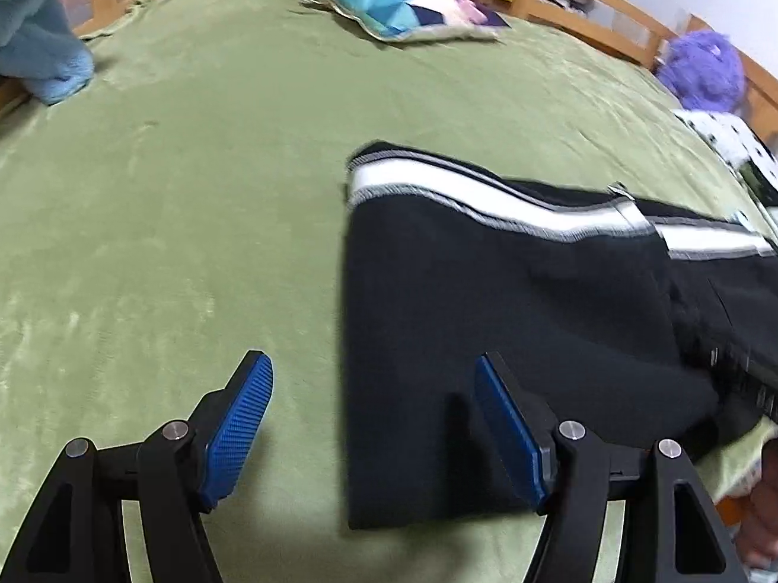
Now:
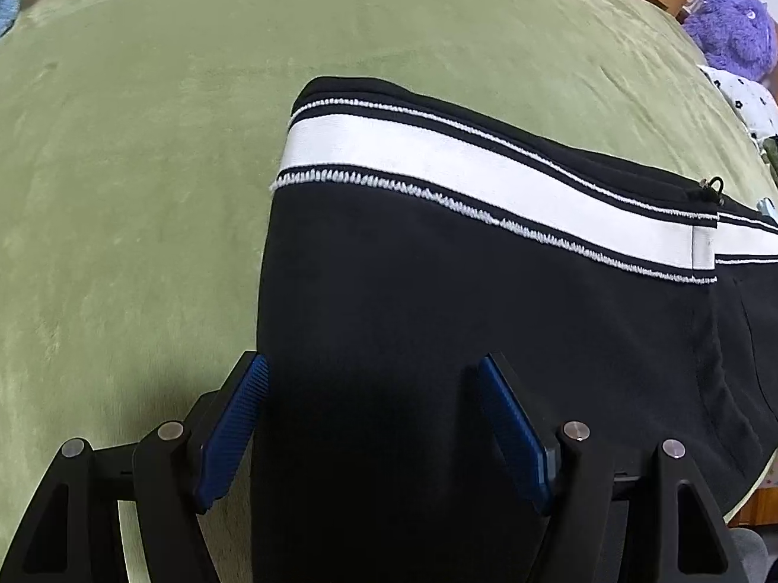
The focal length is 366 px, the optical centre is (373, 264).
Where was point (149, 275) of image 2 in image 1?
[286, 264]
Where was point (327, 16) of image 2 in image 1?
[373, 105]
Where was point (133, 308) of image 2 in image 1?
[275, 284]
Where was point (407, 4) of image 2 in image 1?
[428, 94]
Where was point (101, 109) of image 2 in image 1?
[216, 159]
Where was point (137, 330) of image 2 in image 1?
[280, 297]
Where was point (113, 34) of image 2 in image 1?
[203, 105]
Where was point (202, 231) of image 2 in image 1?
[321, 239]
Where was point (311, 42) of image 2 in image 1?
[367, 124]
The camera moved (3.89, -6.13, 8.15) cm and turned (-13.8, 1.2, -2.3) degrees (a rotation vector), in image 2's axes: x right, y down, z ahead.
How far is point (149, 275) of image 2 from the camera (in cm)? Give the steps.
Match in image 1: (286, 264)
Lens distortion: too large to triangulate
Depth ≈ 13.8 cm
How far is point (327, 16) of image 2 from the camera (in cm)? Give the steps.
Match in image 1: (373, 105)
Lens distortion: too large to triangulate
Depth ≈ 24.3 cm
